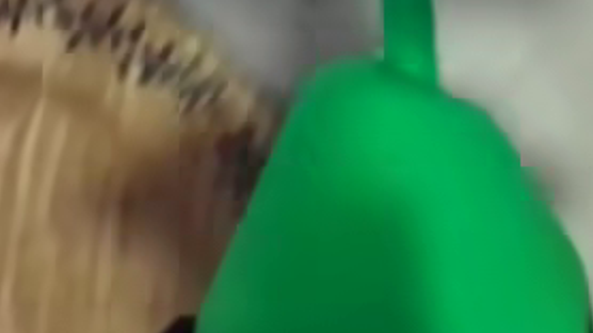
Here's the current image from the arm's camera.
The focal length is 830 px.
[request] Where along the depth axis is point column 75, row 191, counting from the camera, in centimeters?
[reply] 31.7 centimeters
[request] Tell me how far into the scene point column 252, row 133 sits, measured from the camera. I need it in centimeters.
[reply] 29.8 centimeters
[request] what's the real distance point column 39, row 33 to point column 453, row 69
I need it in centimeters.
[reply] 15.9 centimeters
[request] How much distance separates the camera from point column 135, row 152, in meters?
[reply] 0.310 meters
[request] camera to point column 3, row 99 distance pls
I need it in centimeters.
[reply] 31.7 centimeters
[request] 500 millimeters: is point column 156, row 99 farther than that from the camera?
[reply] no
